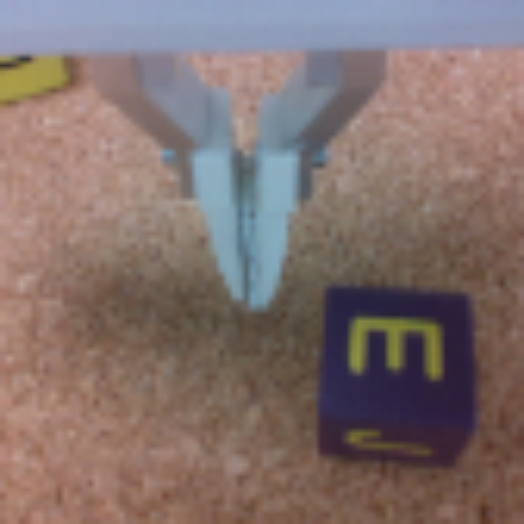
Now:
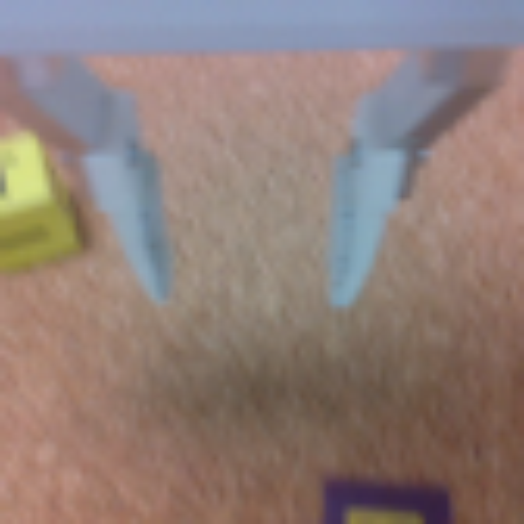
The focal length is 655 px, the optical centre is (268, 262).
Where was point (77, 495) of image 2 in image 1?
[54, 317]
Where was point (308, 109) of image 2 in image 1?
out of view
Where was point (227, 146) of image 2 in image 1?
out of view
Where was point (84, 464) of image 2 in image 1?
[61, 287]
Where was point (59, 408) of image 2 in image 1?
[34, 232]
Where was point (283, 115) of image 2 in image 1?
out of view
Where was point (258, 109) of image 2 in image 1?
out of view
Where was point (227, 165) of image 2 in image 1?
out of view
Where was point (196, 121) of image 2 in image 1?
out of view
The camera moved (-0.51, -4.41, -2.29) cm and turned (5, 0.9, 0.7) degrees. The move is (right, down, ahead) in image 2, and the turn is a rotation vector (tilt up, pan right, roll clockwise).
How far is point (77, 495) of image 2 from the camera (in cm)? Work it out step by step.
Same point in image 1: (54, 317)
Lens distortion: small
With the camera's turn undone = (54, 317) rotated by (-5, -0.9, -0.7) degrees = (41, 378)
Parallax in y = 378 - 495 = -117 px
Pixels from centre = 378 - 262 = 116 px
Depth = (focal length × move down - pixels from centre × move ahead) / parallax = (655 × (-4.41) - 116 × (-2.29)) / (-117) = (-2888.55 - (-265.64)) / (-117) = -2622.91 / (-117) = 22.4 cm
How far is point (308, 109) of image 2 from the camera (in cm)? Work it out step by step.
Same point in image 1: out of view, so can't triangulate
Depth by eye ≈ 31.6 cm
